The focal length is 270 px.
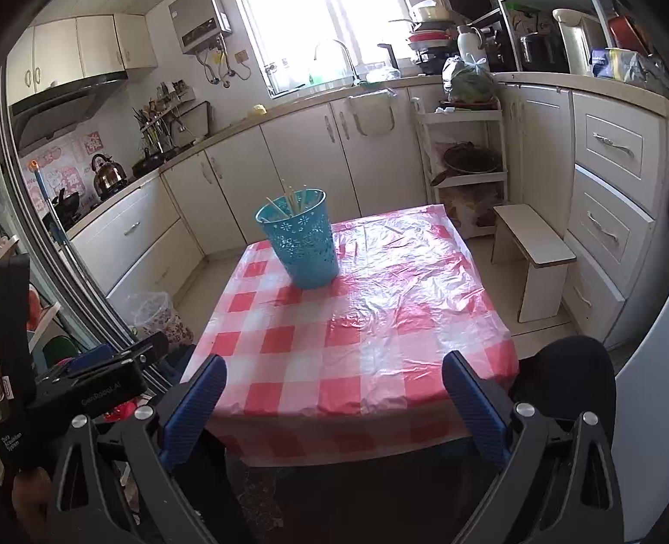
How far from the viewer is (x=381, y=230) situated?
0.618 metres

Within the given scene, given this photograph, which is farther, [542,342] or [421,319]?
[542,342]

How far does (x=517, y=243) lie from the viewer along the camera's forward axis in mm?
716

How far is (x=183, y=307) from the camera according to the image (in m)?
1.422

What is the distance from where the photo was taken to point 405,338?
358mm

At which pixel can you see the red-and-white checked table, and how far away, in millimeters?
(348, 329), 406 millimeters

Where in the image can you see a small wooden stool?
(534, 256)

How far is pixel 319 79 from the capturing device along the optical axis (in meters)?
1.480

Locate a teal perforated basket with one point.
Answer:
[301,244]

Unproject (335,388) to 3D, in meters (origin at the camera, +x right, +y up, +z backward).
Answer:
(0.001, -0.152, -0.325)

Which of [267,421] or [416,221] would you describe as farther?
[416,221]

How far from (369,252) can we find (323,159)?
2.954 feet

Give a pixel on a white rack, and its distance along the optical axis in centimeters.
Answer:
(473, 179), 98.4 centimeters

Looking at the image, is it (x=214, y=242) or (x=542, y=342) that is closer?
(x=542, y=342)

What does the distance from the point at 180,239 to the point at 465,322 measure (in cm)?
169.2

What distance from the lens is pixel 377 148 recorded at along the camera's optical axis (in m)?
1.201

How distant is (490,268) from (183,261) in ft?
5.633

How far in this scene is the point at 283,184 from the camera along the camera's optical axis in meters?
1.379

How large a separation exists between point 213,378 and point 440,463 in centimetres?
69.3

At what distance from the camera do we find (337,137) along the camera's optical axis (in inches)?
47.04

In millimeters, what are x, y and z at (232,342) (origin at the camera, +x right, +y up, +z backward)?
(-187, -127, -448)
